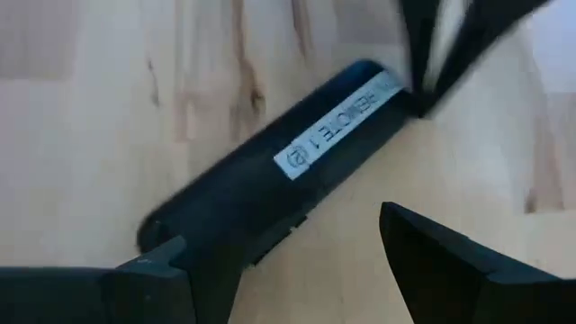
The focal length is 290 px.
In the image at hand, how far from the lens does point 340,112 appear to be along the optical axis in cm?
12.7

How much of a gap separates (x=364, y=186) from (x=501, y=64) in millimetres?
118

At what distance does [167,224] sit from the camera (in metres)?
0.106

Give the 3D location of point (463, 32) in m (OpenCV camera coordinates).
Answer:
(0.067, -0.050, 0.110)

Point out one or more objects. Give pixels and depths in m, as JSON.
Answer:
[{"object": "remote", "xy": [297, 171], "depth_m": 0.118}]

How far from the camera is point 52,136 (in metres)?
0.118

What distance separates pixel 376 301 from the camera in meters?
0.122

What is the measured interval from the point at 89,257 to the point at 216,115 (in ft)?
0.245

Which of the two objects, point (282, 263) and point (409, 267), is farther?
point (282, 263)

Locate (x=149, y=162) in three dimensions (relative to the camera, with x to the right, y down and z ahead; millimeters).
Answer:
(-59, -1, 121)

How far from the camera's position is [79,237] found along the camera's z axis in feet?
0.361

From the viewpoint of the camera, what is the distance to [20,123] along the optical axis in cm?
11.7

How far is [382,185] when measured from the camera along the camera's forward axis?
137 millimetres

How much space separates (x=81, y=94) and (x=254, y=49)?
0.259ft

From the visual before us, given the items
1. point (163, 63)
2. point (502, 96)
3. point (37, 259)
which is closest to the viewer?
point (37, 259)

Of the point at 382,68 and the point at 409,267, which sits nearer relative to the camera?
the point at 409,267

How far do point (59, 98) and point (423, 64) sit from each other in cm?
15.5

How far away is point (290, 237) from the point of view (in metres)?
0.123
